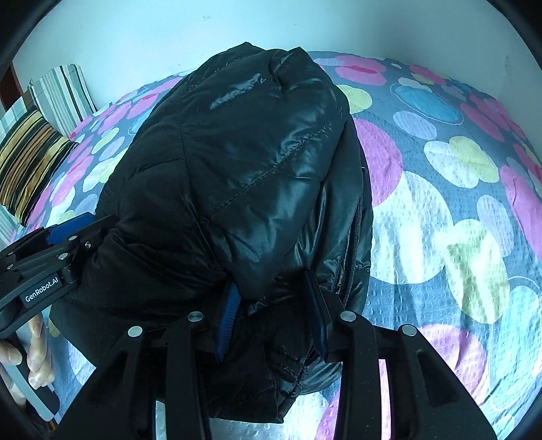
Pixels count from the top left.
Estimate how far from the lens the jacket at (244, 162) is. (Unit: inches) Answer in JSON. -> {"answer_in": 3.7}
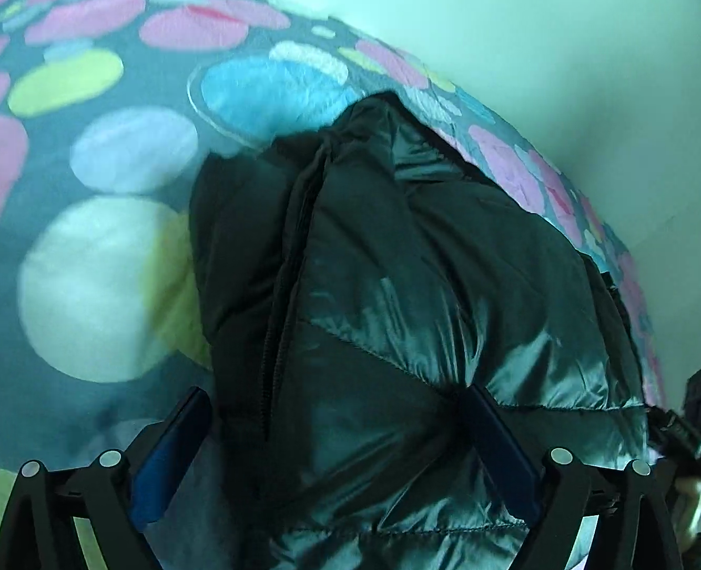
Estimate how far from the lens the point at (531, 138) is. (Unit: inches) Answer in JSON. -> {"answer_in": 22.4}
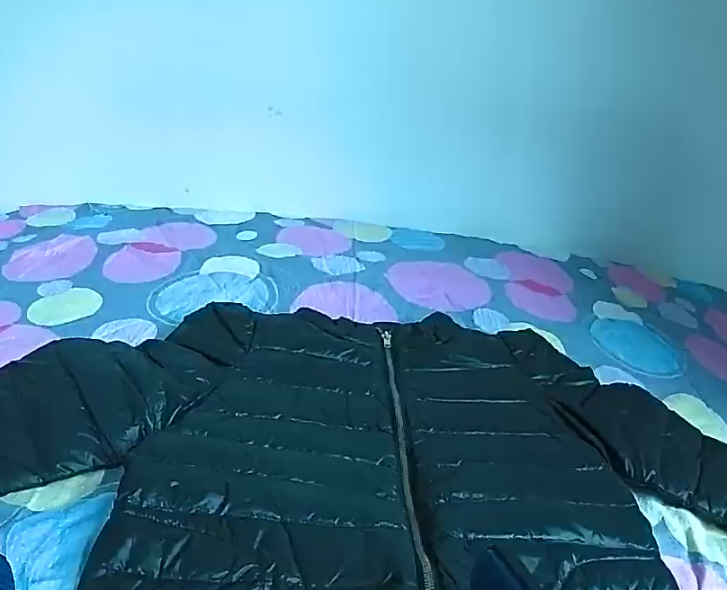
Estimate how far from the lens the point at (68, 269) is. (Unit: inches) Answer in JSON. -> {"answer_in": 28.2}
